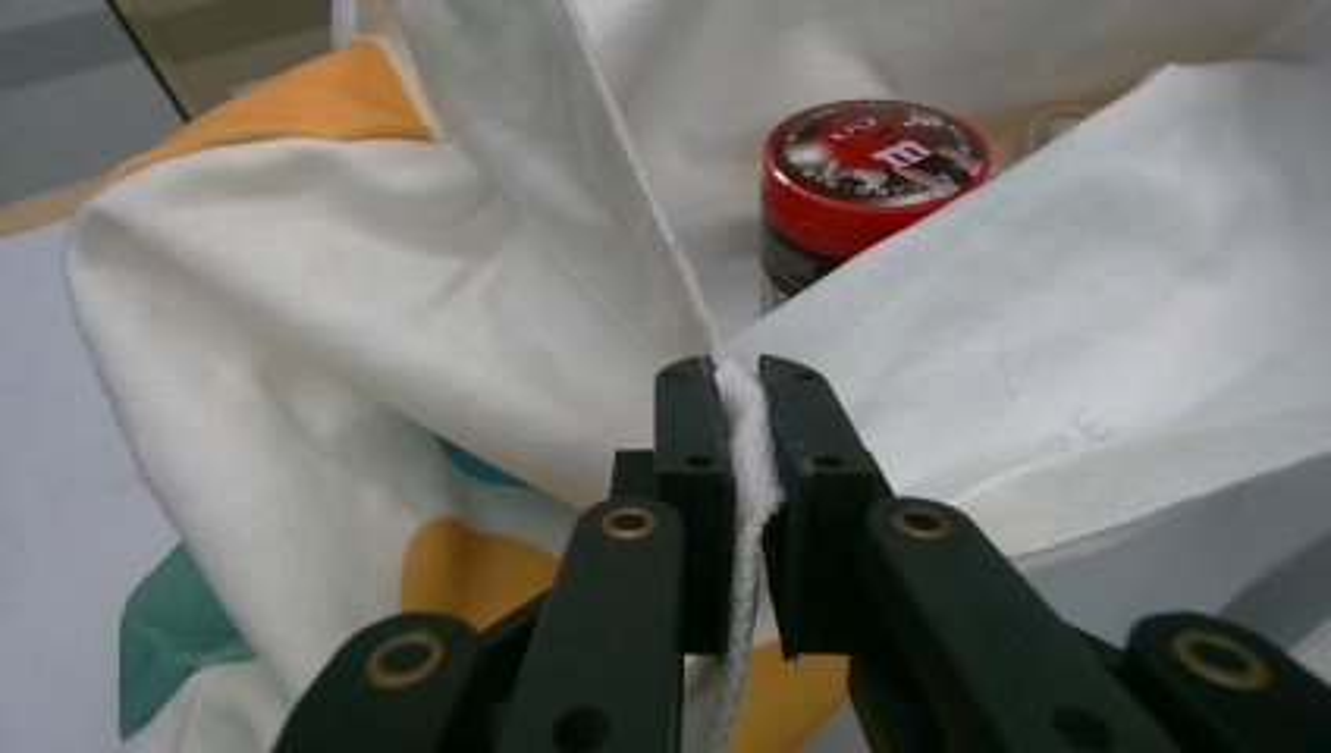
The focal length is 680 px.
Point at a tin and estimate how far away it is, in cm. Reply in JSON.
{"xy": [871, 180], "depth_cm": 18.3}
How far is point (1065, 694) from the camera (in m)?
0.05
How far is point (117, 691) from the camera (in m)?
0.18
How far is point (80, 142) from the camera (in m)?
1.11
